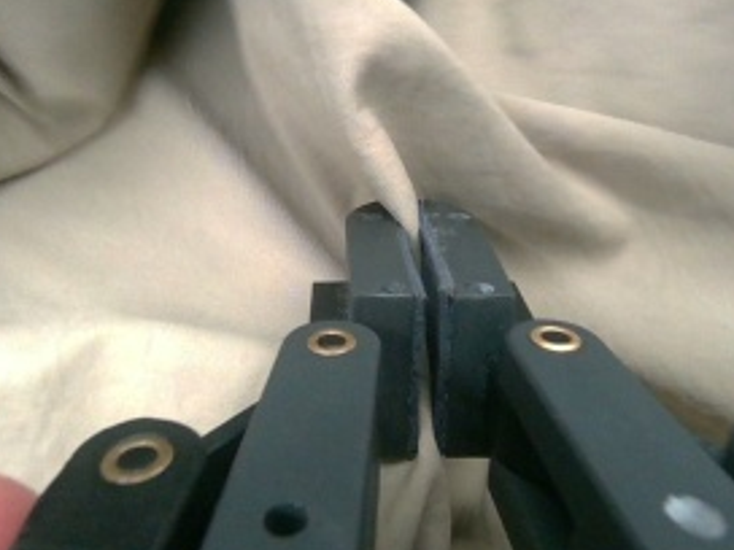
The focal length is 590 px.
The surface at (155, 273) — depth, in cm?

14.9

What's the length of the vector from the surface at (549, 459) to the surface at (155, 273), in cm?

11.4

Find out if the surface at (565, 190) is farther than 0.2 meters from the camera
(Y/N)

N.

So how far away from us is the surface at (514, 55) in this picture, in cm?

16.0

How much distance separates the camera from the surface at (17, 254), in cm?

16.0

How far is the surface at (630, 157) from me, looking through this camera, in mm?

134

